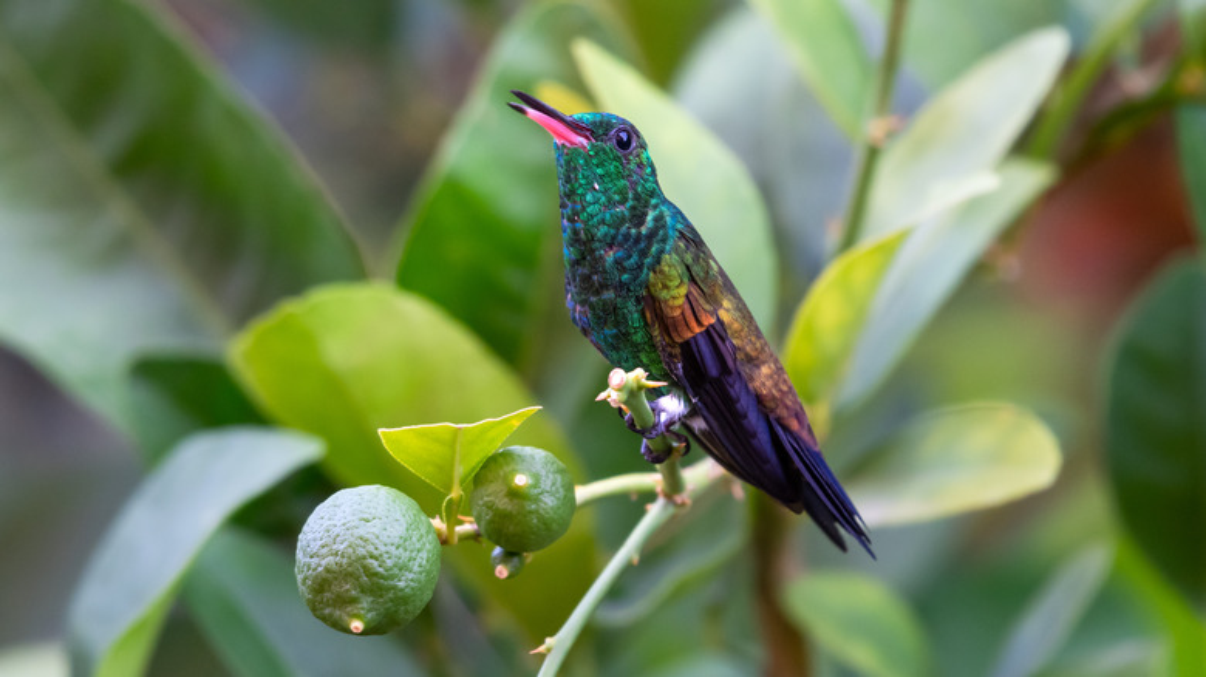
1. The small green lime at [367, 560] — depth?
Approximately 27cm.
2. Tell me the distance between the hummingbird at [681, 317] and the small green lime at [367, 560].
Approximately 7cm.
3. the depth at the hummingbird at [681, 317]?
Approximately 30cm.
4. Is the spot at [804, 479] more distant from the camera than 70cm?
No.
